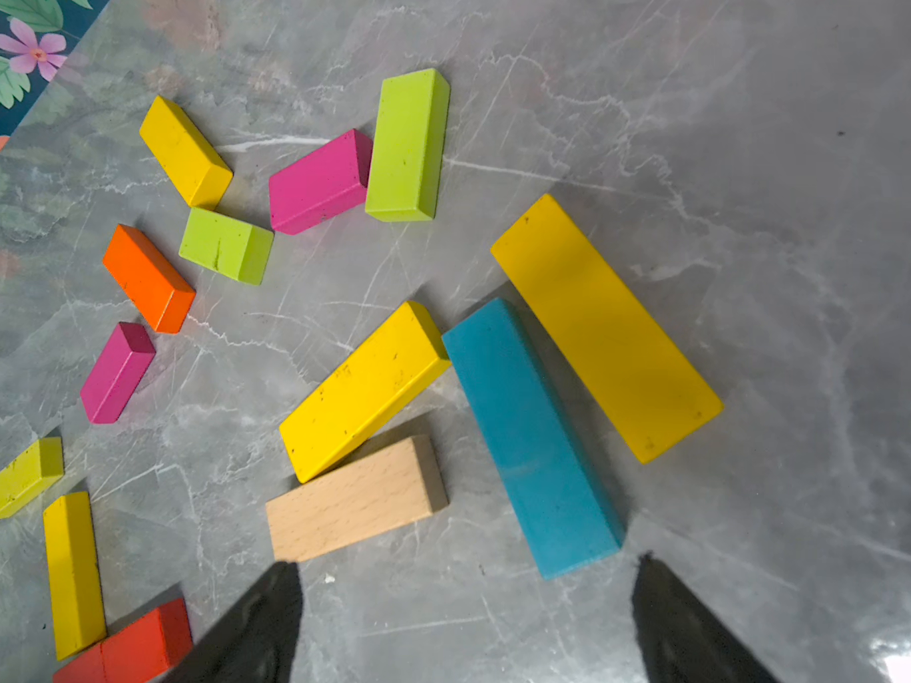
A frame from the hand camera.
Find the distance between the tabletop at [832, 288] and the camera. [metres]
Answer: approximately 0.134 metres
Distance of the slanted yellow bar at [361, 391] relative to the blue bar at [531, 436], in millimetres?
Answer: approximately 78 millimetres
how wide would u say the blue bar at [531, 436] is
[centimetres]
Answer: approximately 2.9 centimetres
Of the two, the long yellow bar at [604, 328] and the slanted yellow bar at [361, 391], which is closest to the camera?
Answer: the long yellow bar
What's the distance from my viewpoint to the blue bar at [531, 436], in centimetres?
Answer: approximately 15.7 centimetres
